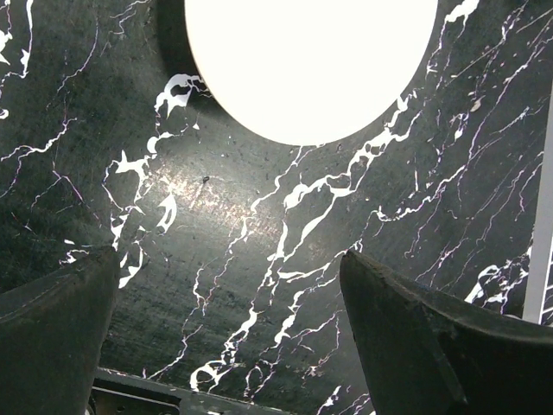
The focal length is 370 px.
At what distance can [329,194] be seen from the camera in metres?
0.274

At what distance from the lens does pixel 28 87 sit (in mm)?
185

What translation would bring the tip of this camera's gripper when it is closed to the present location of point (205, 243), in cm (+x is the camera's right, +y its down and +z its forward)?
(-3.0, 0.6, 10.8)

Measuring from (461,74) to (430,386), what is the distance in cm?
24.5

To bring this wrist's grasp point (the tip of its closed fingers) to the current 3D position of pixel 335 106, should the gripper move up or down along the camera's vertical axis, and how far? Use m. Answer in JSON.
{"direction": "up", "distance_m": 0.068}

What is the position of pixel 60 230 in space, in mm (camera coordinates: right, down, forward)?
(-135, 14, 219)

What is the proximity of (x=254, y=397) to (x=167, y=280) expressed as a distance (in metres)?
0.151

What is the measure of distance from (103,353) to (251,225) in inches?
5.76

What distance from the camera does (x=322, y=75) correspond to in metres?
0.185

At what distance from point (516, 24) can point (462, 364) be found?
0.278 metres

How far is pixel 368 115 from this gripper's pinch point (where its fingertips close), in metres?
0.099

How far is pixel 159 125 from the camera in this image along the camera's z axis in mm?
216

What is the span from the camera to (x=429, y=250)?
1.077ft

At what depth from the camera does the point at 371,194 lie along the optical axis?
0.937 feet

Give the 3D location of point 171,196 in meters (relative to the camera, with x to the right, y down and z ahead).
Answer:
(-0.068, -0.007, 0.235)

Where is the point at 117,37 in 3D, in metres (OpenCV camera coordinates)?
(-0.085, -0.091, 0.191)

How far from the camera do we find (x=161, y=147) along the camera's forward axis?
22.1 cm

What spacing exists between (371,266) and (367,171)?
16.3 centimetres

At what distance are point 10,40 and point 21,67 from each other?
0.51 inches

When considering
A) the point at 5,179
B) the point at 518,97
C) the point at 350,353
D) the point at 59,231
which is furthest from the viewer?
the point at 350,353

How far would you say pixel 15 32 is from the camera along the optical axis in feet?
0.571

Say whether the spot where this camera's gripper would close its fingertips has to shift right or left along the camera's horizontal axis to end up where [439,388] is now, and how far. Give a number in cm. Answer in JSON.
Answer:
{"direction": "right", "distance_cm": 5.4}

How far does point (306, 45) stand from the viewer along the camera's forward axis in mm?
183

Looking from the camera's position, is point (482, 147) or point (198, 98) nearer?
point (198, 98)

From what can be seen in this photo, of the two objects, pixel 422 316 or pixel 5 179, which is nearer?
pixel 422 316

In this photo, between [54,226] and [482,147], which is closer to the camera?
[54,226]

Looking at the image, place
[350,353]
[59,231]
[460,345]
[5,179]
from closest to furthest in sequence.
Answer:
[460,345], [5,179], [59,231], [350,353]
